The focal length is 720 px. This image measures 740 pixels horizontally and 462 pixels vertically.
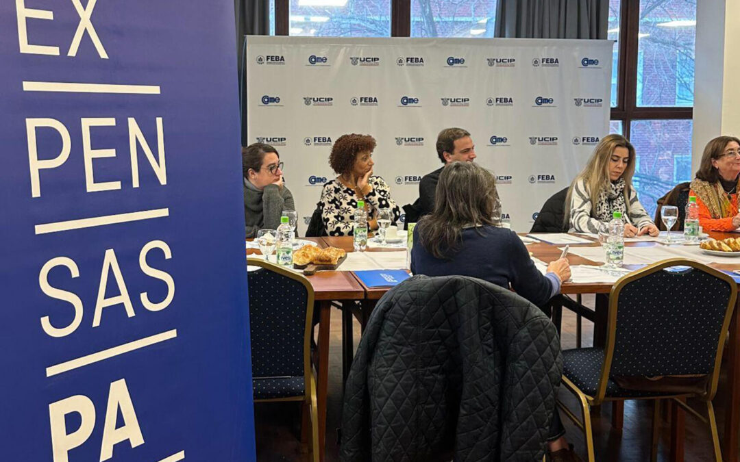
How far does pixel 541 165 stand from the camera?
247 inches

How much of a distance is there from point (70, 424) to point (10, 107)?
1.32 feet

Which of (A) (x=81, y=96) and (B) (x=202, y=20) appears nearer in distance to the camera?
(A) (x=81, y=96)

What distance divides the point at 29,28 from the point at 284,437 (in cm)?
232

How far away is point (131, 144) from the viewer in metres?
1.00

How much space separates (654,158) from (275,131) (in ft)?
12.6

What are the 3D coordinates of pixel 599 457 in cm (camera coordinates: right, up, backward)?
(86, -85, -271)

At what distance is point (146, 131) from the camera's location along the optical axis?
3.34 feet

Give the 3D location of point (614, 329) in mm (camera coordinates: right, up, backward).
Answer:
(748, -302, -2219)

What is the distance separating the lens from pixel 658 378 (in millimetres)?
2307

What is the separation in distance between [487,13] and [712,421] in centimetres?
512

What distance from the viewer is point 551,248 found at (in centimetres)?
339

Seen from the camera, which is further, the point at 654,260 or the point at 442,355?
the point at 654,260

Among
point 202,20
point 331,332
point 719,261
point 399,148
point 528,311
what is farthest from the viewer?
point 399,148

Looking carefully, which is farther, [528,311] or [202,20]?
[528,311]

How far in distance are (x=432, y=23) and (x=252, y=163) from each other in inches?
135

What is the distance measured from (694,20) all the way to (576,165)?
2.19 meters

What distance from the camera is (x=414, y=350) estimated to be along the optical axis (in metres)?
1.79

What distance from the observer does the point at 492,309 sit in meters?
1.76

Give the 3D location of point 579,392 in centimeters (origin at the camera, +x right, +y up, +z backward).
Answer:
(67, -52, -233)

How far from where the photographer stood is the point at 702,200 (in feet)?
13.6

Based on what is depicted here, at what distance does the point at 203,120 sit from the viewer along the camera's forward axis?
111cm

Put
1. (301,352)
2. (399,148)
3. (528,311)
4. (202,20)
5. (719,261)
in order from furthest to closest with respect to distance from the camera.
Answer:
(399,148) > (719,261) > (301,352) > (528,311) > (202,20)
